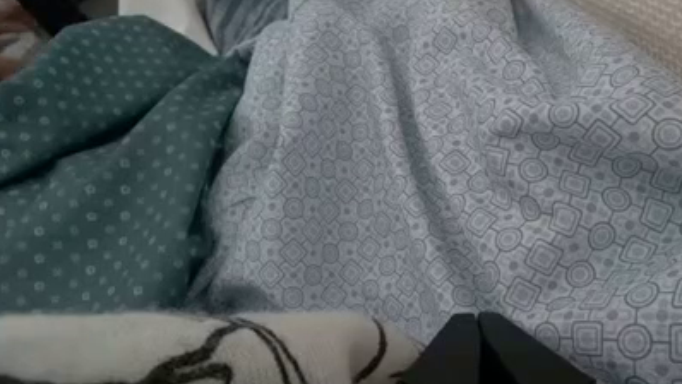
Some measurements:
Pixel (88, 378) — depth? Roughly 6.5 cm from the viewpoint.
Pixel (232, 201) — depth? Roughly 22.3 cm from the viewpoint.
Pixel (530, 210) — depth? Roughly 13.3 cm from the viewpoint.
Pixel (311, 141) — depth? Roughly 20.3 cm from the viewpoint.
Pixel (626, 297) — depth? Roughly 10.5 cm from the viewpoint.
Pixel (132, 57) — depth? Roughly 29.3 cm from the viewpoint.
